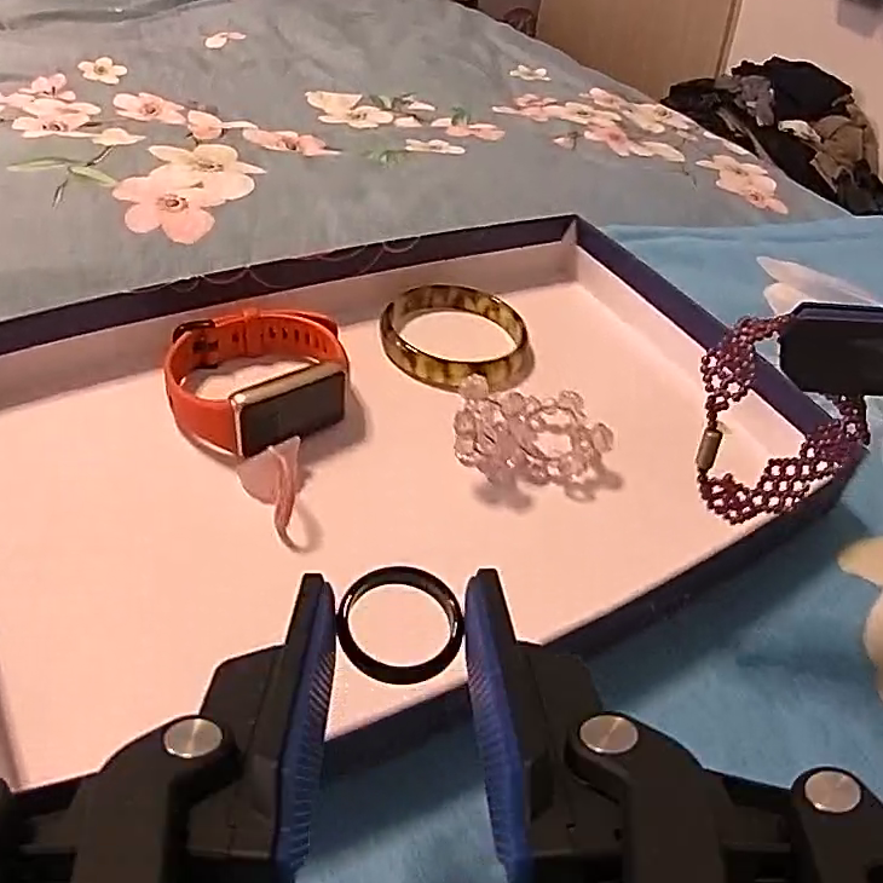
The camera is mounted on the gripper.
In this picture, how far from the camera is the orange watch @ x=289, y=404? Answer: Roughly 24.2 centimetres.
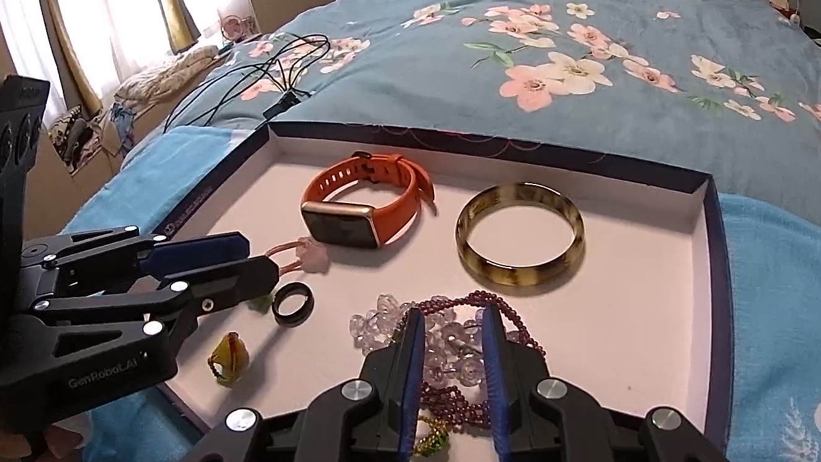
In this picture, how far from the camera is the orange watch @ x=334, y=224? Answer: Roughly 18.2 centimetres.
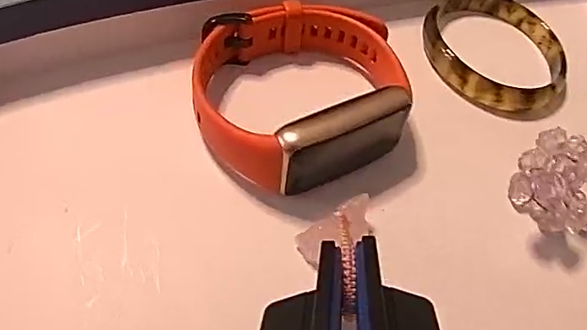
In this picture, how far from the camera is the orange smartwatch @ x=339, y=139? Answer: Roughly 13.7 centimetres.
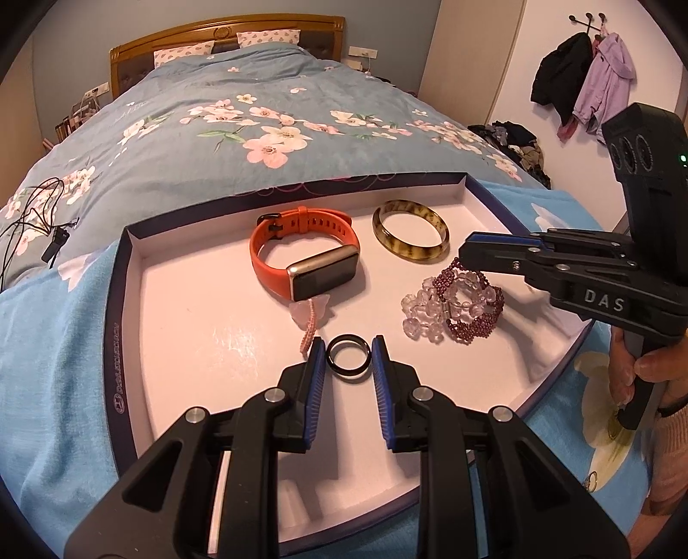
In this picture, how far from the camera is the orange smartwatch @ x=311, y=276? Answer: Roughly 13.6 centimetres.
